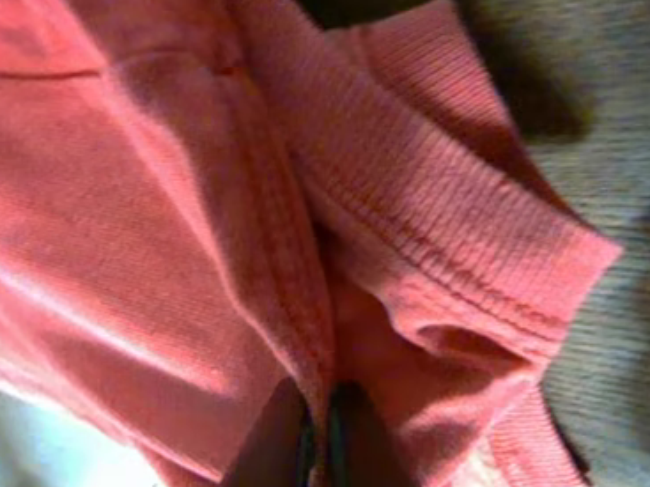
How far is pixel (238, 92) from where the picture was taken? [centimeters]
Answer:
About 11.5 cm
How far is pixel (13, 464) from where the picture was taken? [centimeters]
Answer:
About 46.0 cm
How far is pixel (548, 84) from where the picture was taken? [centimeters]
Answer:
About 10.3 cm
